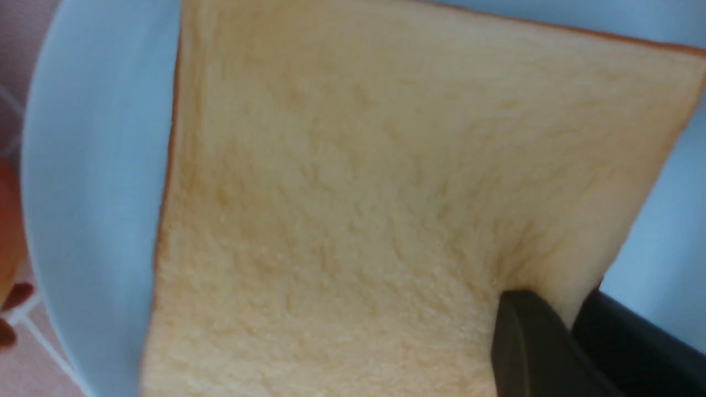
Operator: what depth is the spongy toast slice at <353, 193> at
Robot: The depth is 4.5 in.
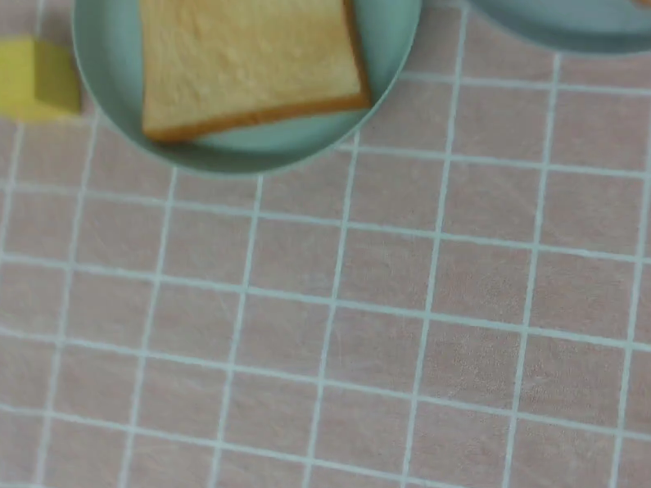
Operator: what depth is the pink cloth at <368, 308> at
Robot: The depth is 14.5 in.
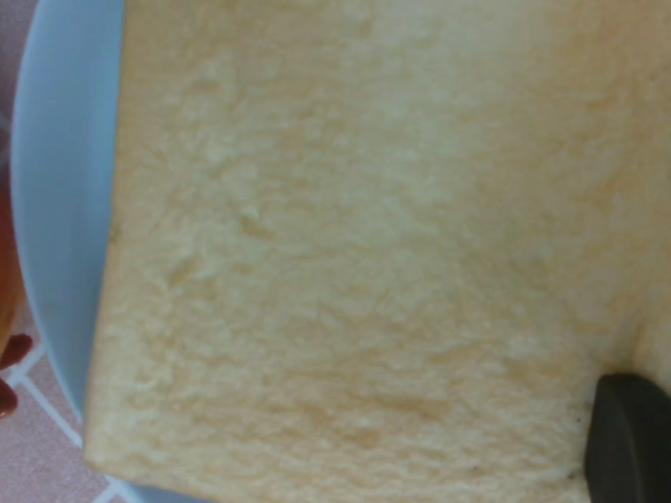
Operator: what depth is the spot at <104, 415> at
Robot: The depth is 4.8 in.
